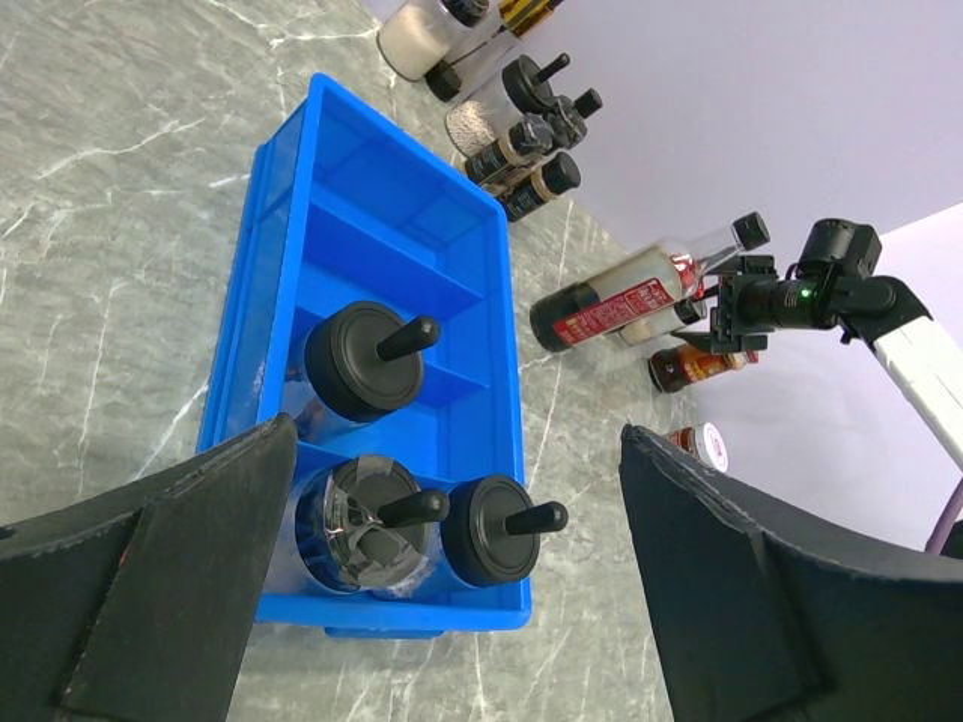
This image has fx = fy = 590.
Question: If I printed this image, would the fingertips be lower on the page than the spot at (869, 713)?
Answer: no

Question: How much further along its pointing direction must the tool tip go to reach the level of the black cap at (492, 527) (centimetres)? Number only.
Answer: 5.9

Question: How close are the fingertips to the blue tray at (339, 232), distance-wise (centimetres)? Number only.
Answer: 30.7

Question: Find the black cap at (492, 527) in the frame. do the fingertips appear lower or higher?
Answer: higher

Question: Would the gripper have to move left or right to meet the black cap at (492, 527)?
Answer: right

